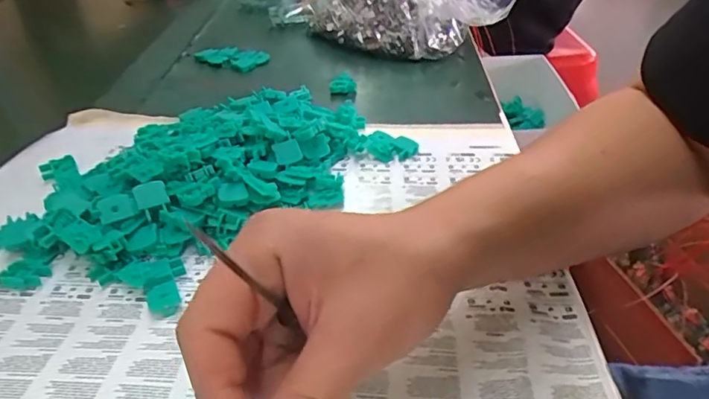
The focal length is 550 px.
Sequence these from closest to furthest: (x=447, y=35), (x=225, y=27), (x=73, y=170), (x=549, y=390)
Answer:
(x=549, y=390)
(x=73, y=170)
(x=447, y=35)
(x=225, y=27)

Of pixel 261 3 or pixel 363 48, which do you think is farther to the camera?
pixel 261 3

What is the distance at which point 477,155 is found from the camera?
44.5 centimetres

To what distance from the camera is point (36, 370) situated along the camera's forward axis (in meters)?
0.277

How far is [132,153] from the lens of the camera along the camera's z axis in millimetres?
391

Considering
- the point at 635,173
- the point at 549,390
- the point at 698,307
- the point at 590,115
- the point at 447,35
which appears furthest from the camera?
the point at 698,307

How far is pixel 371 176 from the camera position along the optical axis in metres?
0.424

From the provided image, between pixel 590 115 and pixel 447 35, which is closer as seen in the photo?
pixel 590 115

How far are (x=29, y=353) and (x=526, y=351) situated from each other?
0.261 metres

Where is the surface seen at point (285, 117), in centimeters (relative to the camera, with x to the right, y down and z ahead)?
(-5.5, -6.5, 43.8)

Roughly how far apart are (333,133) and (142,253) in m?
0.180

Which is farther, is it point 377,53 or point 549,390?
point 377,53

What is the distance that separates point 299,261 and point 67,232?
212 millimetres

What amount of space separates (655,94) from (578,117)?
0.147ft

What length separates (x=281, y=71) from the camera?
61.6cm

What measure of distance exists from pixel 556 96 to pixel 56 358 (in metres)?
0.866

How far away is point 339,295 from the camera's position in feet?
0.636

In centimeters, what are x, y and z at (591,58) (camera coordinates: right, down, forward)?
(53.2, -31.7, 122.7)

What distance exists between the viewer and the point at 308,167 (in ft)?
1.334

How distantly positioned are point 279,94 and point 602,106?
0.255 m

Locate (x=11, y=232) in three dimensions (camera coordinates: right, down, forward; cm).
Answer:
(-21.6, 2.1, 34.4)

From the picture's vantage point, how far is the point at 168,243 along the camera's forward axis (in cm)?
34.3

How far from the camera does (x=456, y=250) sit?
8.80 inches
